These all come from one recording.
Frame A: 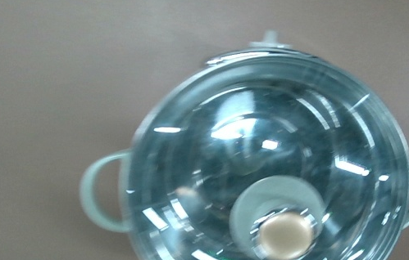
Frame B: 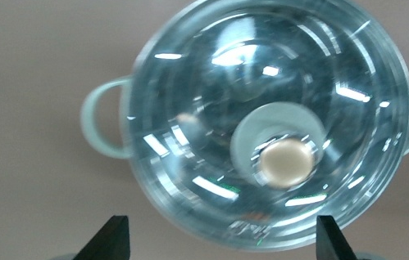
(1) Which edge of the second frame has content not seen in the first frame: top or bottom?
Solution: Bottom.
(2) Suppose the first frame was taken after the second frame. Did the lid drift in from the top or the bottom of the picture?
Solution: The top.
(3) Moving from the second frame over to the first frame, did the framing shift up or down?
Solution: Up.
